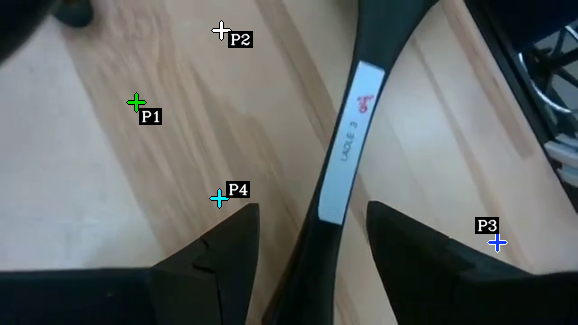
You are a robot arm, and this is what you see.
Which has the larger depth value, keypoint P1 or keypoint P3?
keypoint P3

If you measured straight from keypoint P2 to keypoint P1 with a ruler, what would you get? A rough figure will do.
56 mm

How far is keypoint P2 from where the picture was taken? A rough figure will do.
149 mm

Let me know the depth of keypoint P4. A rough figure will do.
131 mm

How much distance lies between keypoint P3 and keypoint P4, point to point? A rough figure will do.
158 mm

